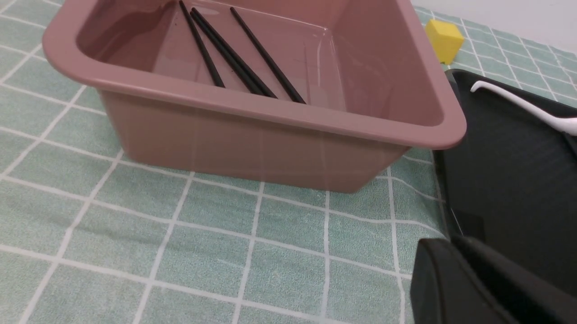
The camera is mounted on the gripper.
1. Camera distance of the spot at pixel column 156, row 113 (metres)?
0.212
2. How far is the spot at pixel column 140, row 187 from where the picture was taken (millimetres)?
251
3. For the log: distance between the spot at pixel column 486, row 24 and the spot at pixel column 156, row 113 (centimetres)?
57.4
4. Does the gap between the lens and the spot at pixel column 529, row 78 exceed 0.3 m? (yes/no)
Yes.
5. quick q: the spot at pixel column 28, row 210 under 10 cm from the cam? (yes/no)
No.
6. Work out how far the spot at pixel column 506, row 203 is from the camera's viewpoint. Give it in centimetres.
33.4
